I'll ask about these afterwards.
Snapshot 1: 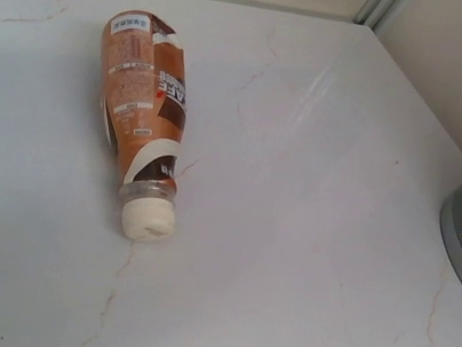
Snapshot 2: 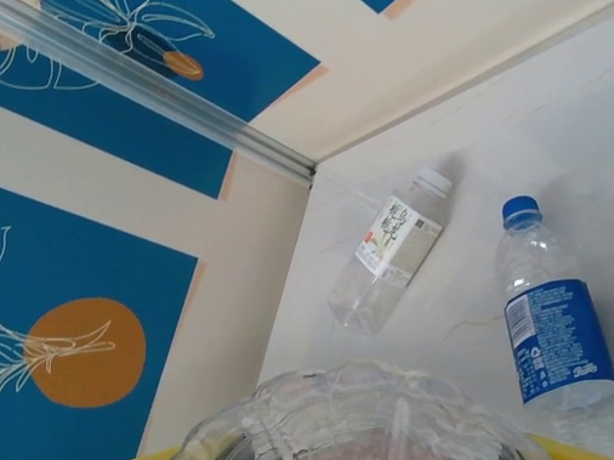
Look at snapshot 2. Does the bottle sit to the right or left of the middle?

Right

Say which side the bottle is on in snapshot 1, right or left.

Left

